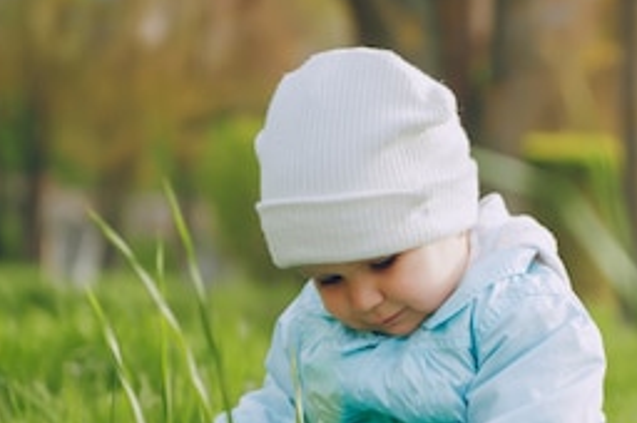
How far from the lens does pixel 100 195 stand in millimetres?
31872

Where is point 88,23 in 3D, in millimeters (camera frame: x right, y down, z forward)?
(-4001, -3282, 28255)

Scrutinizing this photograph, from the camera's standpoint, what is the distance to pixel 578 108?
7.74 ft

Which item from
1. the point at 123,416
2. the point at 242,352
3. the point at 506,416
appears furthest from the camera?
the point at 242,352

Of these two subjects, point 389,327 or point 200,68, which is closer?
point 389,327

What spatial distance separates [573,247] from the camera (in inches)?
576

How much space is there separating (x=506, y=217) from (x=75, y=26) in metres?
26.0

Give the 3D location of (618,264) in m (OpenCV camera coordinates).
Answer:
(0.38, 0.07, 1.97)

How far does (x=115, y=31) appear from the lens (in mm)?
27688

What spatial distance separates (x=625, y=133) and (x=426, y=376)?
308 inches

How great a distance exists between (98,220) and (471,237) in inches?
29.8

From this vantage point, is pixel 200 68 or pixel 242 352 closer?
pixel 242 352

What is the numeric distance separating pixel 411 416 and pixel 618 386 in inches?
103

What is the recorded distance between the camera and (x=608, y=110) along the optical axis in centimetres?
2824

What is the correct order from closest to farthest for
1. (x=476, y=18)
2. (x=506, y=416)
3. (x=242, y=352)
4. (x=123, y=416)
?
(x=506, y=416) < (x=123, y=416) < (x=242, y=352) < (x=476, y=18)

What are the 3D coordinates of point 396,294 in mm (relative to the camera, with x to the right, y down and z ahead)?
(129, 137, 2581)

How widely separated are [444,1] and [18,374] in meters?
5.09

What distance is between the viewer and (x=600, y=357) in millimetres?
2462

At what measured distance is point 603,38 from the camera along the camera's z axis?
1128 inches

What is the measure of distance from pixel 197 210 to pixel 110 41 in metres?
4.62

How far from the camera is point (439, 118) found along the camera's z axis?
2.54 meters

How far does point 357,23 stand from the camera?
28.2ft

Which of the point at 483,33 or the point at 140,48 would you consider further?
the point at 140,48
